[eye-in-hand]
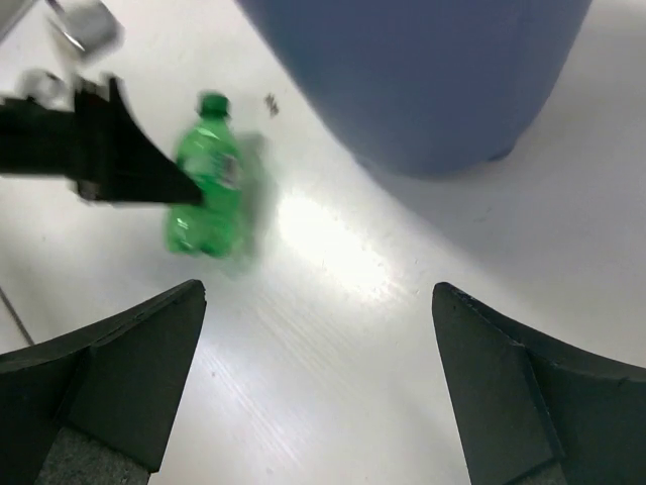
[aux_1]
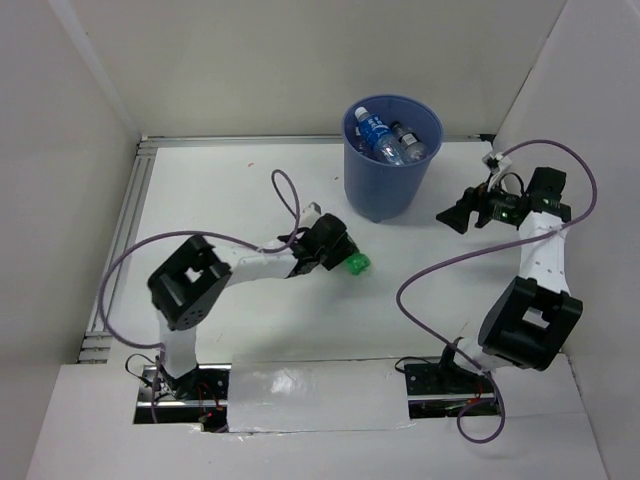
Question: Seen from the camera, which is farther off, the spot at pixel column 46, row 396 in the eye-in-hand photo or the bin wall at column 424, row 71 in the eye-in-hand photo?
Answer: the bin wall at column 424, row 71 in the eye-in-hand photo

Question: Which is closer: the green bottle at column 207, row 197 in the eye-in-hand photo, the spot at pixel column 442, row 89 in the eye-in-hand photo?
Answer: the spot at pixel column 442, row 89 in the eye-in-hand photo

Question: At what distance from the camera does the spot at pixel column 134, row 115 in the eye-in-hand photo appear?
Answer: 20 inches

